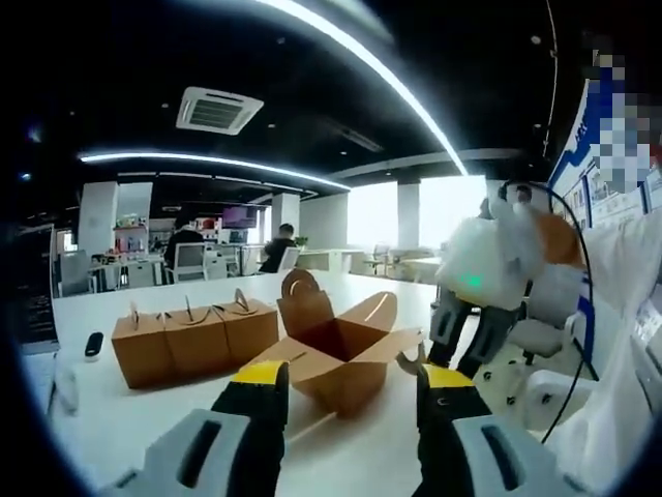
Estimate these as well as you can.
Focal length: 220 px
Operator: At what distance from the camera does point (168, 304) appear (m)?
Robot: About 0.54 m from the camera.
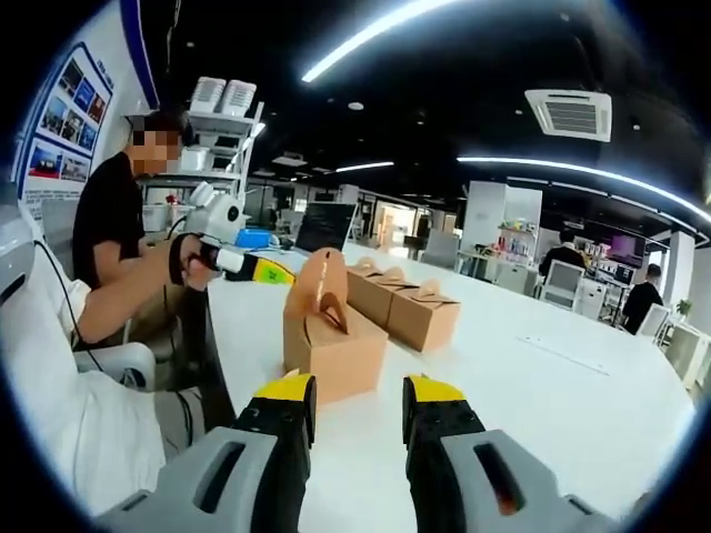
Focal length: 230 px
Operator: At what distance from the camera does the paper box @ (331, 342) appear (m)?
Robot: About 0.22 m from the camera.
